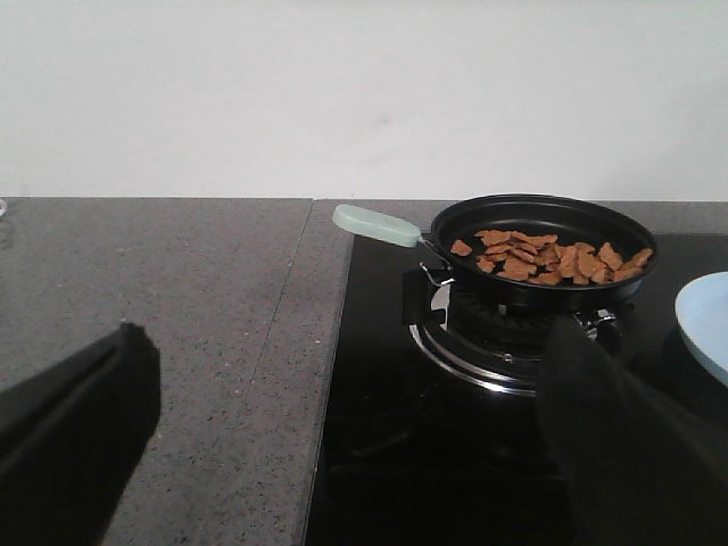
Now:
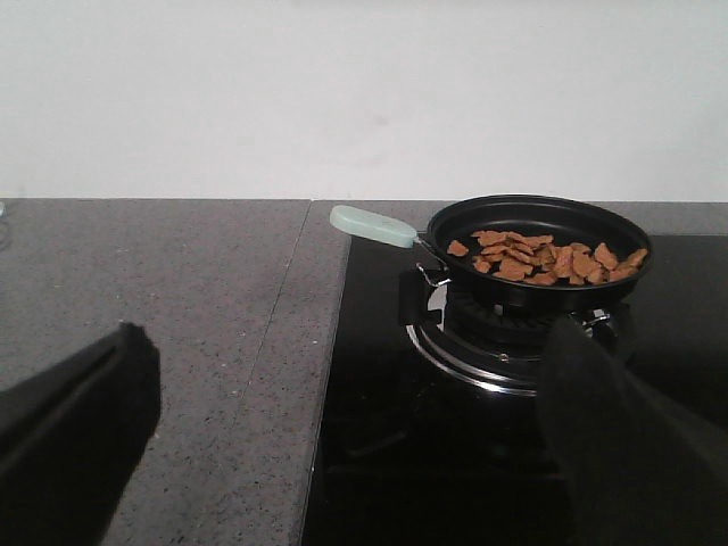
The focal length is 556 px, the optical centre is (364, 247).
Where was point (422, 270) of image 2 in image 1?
[426, 269]
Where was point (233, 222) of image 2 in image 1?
[236, 221]
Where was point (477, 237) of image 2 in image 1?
[480, 236]
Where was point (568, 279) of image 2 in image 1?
[572, 279]
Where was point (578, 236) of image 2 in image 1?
[582, 235]
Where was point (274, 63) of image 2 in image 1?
[277, 61]
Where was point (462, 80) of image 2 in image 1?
[465, 79]
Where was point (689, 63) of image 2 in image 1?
[694, 62]
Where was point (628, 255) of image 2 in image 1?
[633, 255]
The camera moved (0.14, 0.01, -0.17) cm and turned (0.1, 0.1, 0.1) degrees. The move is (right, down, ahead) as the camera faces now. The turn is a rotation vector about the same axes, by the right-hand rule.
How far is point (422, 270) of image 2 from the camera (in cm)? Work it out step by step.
In image 1: (426, 269)
Lens distortion: small
Without the rotation = (426, 269) rotated by (-0.1, -0.1, -0.1) degrees = (425, 270)
Parallax in x = 425 − 422 = 3 px, too small to triangulate
Estimated depth ≈ 42.5 cm
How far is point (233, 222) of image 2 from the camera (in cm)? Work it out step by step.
In image 1: (236, 221)
Lens distortion: small
Without the rotation = (236, 221) rotated by (-0.1, -0.1, -0.1) degrees = (235, 222)
Parallax in x = 235 − 233 = 2 px, too small to triangulate
Estimated depth ≈ 67.0 cm
